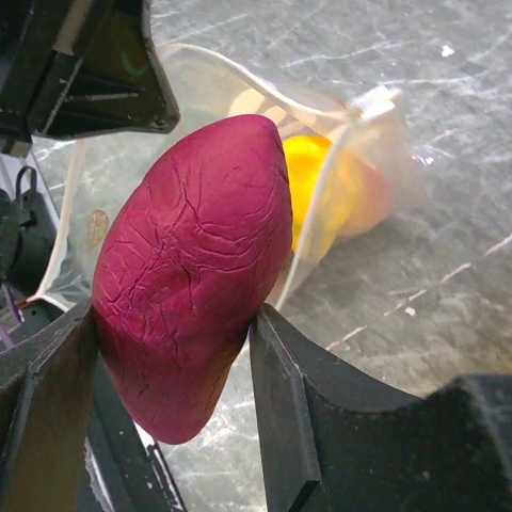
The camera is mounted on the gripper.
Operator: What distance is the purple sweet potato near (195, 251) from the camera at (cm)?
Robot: roughly 11.4 centimetres
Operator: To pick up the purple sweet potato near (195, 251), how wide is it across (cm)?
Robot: roughly 4.6 centimetres
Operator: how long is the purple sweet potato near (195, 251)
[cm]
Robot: roughly 9.3 centimetres
